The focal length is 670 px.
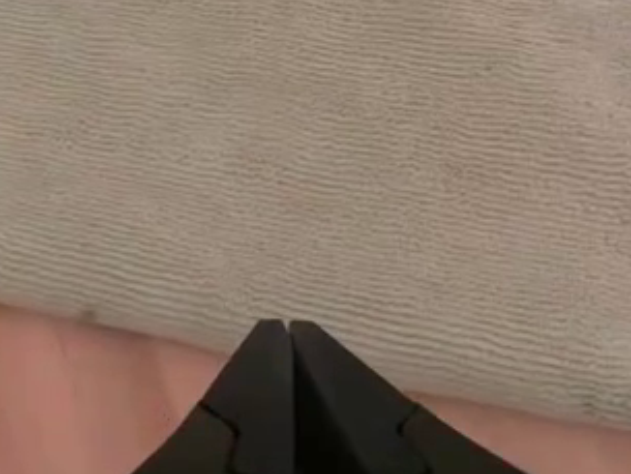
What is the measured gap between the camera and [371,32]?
18.8cm

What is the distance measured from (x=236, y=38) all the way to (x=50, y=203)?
0.07 metres

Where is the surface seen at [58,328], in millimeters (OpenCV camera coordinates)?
(-68, 24, 171)

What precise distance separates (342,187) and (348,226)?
1.1 cm

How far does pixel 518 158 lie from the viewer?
0.18 meters

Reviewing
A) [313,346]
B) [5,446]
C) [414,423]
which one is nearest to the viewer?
[414,423]

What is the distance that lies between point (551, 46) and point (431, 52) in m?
0.03

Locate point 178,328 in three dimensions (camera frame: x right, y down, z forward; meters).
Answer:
(-0.035, 0.023, 0.170)

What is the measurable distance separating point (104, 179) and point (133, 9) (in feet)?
0.17

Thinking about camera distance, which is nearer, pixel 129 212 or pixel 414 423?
pixel 414 423

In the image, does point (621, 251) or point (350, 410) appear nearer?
point (350, 410)

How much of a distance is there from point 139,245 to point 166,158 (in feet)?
0.08

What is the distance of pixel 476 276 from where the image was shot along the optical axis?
0.565ft

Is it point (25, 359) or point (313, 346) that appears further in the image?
point (25, 359)

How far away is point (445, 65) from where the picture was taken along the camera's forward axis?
18.6 centimetres

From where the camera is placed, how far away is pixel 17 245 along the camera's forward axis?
176 mm

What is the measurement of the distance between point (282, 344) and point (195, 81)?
11.2 cm

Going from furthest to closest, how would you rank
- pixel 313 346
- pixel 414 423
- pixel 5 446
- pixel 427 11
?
pixel 427 11 > pixel 5 446 > pixel 313 346 > pixel 414 423

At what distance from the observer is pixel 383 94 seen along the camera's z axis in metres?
0.18

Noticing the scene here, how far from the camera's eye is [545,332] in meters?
0.17

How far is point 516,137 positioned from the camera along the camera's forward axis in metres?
0.18

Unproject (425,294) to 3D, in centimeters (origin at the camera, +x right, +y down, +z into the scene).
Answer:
(2.7, 1.4, 17.1)

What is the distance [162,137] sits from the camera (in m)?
0.18
